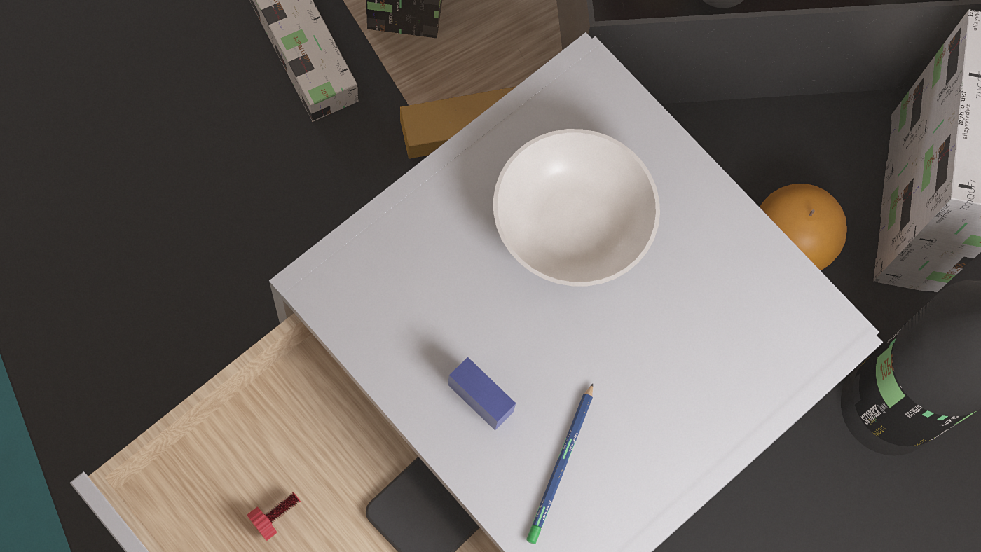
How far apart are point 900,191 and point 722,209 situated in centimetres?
29.3

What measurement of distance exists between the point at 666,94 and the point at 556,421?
1.471 feet

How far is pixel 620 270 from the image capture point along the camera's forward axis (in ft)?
3.725

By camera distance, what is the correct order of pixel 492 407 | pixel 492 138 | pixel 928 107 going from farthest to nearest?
pixel 928 107 > pixel 492 138 > pixel 492 407

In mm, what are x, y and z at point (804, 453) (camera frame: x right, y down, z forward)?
(273, 155, 1397)

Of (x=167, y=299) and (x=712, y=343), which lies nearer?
(x=712, y=343)

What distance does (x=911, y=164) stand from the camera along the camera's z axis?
4.560ft

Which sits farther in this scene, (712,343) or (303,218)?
(303,218)

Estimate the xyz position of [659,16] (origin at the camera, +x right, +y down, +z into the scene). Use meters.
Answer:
(0.159, -0.245, 1.515)

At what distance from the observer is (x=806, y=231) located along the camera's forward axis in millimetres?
1382

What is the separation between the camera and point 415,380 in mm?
1134

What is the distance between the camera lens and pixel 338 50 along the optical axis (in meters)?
1.447

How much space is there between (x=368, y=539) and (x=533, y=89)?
0.357 meters

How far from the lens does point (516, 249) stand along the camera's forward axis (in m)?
1.143

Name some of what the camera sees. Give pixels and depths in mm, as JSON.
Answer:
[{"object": "box", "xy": [935, 169], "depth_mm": 1308}, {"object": "bowl", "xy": [576, 207], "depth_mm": 1176}]

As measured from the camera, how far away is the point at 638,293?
3.815ft

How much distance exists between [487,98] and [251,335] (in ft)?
0.983

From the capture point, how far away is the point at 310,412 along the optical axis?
3.944ft
